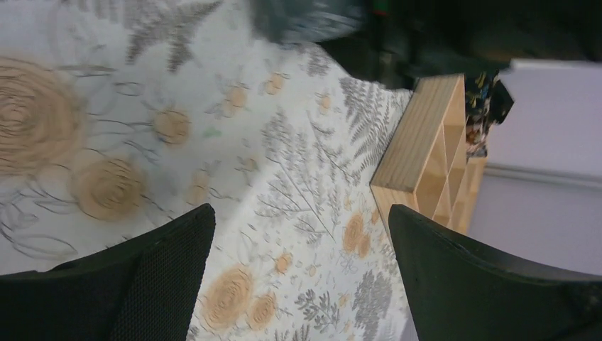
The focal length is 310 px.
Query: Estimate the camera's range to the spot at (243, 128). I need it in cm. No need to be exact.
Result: Approx. 19 centimetres
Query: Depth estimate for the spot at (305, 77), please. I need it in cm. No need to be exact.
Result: Approx. 23 centimetres
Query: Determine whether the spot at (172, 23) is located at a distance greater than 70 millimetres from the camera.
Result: Yes
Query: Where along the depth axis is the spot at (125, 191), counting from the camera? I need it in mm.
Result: Approx. 139 millimetres
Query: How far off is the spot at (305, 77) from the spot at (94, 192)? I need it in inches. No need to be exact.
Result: Approx. 6 inches
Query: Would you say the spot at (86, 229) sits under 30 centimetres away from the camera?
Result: Yes
